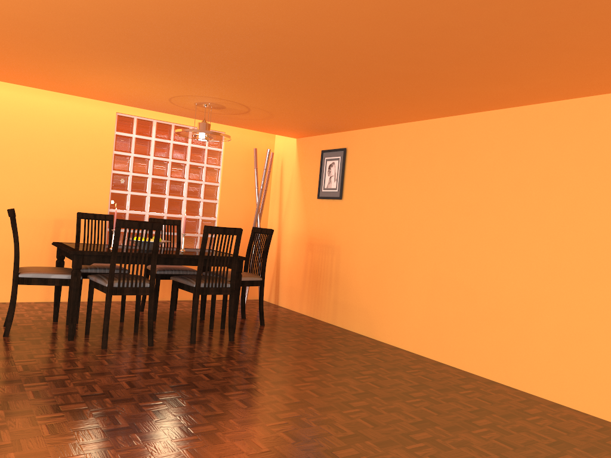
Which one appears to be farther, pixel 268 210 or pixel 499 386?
pixel 268 210

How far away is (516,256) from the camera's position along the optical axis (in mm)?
3226

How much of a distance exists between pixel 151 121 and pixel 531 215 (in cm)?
345

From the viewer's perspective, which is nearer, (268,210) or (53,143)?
(53,143)

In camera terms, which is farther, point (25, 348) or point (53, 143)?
point (53, 143)

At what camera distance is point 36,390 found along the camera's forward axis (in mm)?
2436

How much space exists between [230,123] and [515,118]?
251 centimetres

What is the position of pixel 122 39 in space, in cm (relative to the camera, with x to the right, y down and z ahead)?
(-92, -95, 264)

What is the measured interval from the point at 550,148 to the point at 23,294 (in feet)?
13.6

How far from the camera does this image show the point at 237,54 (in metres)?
2.73

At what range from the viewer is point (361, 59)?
263cm

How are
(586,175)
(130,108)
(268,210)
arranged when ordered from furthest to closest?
(268,210)
(130,108)
(586,175)

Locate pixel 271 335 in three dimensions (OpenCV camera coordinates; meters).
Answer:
(-0.26, 0.81, 4.02)

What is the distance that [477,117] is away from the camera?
3531 mm

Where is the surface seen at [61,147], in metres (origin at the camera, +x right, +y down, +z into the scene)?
(-2.09, -0.70, 4.53)

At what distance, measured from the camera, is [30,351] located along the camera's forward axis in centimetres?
305

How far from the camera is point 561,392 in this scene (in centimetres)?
294

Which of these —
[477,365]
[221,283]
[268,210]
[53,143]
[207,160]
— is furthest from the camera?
[268,210]

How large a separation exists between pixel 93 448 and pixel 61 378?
0.85 m

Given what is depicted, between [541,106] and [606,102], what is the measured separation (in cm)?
38

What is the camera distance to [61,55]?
3049 mm

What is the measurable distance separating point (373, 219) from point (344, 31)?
2.22 meters

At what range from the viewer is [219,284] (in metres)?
3.68
